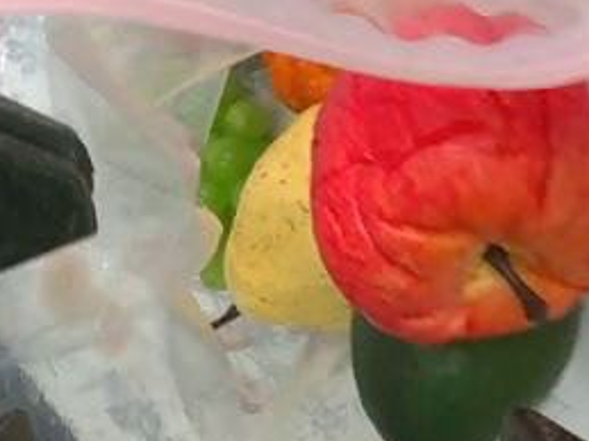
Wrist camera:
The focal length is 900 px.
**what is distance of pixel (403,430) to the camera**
From where the picture was taken, pixel (403,430) is about 22.2 cm away.

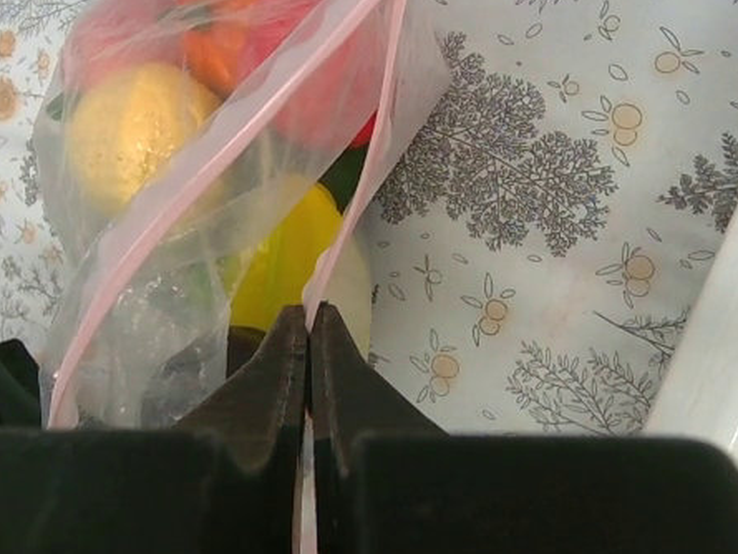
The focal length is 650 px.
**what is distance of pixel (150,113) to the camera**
From where the picture was taken, pixel (150,113) is about 24.7 cm away.

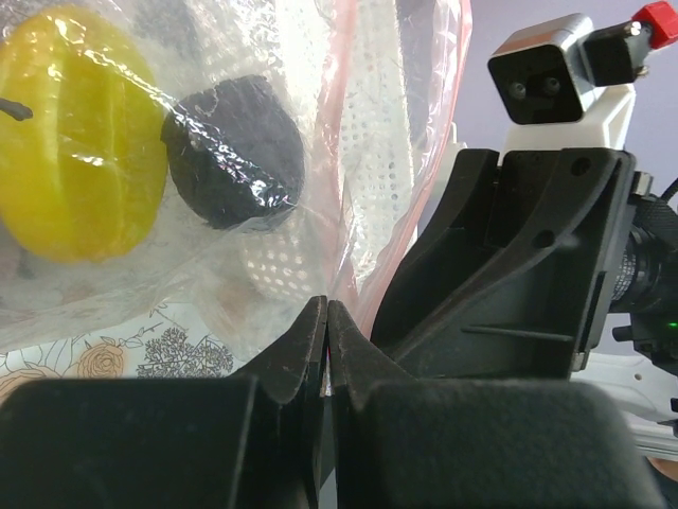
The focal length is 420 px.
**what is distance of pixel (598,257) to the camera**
From where the picture was taken, pixel (598,257) is about 16.3 cm away.

